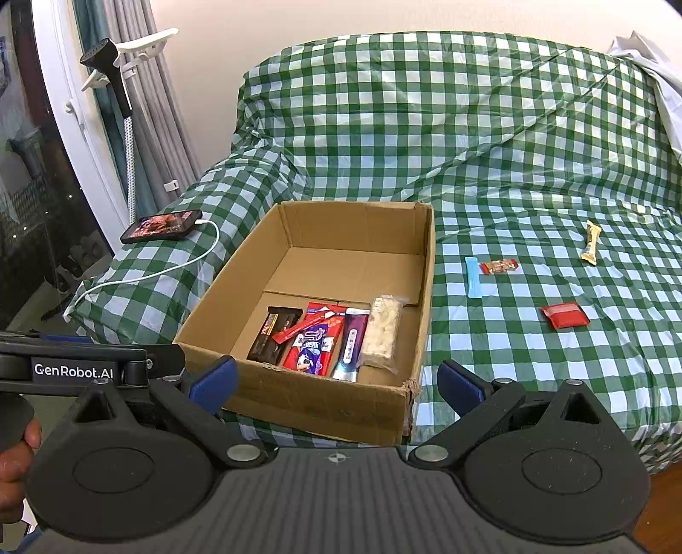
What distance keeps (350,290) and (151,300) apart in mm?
309

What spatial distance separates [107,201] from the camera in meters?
0.95

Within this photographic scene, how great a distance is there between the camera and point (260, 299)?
52.7cm

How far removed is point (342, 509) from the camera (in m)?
0.04

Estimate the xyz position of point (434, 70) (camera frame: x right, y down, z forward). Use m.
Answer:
(0.234, -0.525, 0.626)

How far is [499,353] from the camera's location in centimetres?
40.3

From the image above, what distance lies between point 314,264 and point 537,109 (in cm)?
66.5

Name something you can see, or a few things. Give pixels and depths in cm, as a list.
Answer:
- small brown bar (499, 266): 53.5 cm
- red packet (565, 315): 41.2 cm
- open cardboard box (316, 405): 31.9 cm
- white pole stand (130, 160): 71.2 cm
- blue stick (473, 277): 53.1 cm
- yellow bar (590, 249): 49.4 cm

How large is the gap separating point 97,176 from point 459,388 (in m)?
1.30

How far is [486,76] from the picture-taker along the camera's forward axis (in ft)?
1.95

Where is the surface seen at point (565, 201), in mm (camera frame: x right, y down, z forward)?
(577, -213, 641)

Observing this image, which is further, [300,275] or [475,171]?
[475,171]

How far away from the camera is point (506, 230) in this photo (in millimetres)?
614

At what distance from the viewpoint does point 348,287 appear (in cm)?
52.2

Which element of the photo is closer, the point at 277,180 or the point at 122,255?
the point at 122,255

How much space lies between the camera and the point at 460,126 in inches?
26.31

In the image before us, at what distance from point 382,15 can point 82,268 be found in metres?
2.48

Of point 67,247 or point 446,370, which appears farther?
point 67,247
